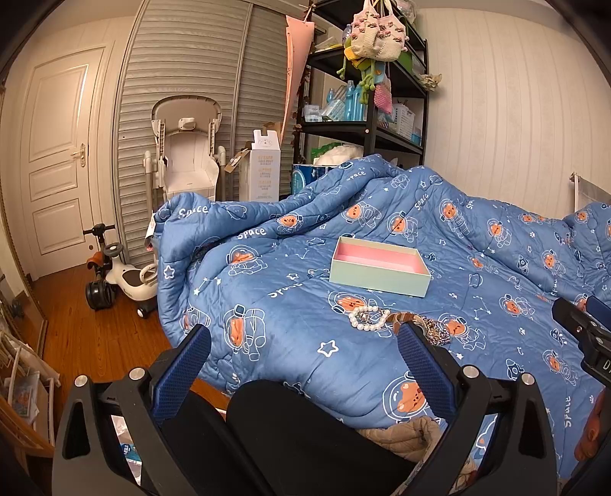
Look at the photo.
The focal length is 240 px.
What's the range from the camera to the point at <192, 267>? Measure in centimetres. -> Depth: 46.8 centimetres.
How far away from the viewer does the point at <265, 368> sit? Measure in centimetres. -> That's 30.7 centimetres.
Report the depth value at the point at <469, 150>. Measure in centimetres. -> 117.5 centimetres or so.
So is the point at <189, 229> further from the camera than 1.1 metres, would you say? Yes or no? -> No
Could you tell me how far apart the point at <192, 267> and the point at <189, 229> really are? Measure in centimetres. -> Roughly 8.4 centimetres in a straight line.
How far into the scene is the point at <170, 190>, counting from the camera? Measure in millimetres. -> About 1165 millimetres from the camera.
